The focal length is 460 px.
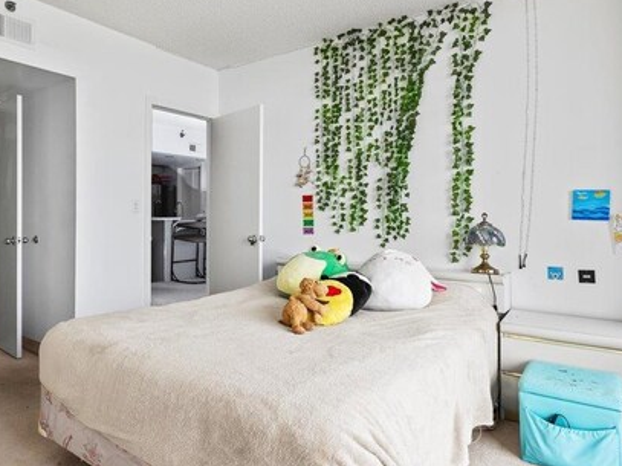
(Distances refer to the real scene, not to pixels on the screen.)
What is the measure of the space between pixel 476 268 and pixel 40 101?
3624mm

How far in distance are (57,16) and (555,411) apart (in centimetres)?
390

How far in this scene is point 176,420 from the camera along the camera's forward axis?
1467 mm

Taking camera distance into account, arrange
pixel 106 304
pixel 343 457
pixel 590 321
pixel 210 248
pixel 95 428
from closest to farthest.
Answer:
pixel 343 457
pixel 95 428
pixel 590 321
pixel 106 304
pixel 210 248

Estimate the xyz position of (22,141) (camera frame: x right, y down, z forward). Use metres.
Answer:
(-2.50, -0.80, 3.71)

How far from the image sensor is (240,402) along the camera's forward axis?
4.53 ft

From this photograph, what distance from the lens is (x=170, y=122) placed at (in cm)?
683

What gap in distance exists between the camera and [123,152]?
364cm

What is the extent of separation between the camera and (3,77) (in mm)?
3214

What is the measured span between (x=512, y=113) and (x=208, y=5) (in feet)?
7.08

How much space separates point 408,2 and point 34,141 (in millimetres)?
3183

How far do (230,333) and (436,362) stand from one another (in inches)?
32.7

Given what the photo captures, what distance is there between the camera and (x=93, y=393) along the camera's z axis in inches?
67.9

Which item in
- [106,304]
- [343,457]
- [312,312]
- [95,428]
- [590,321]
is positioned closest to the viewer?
[343,457]

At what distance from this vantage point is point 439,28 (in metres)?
3.44

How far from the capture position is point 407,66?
3.54 metres

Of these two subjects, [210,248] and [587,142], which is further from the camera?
[210,248]

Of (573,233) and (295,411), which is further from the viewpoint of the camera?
(573,233)

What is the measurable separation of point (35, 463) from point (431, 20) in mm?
3645

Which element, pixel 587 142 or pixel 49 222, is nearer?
pixel 587 142

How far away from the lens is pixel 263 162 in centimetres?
424

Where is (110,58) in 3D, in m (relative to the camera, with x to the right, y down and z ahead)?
(-1.62, -1.40, 3.54)

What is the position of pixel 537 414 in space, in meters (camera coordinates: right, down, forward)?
(1.04, 0.85, 2.35)
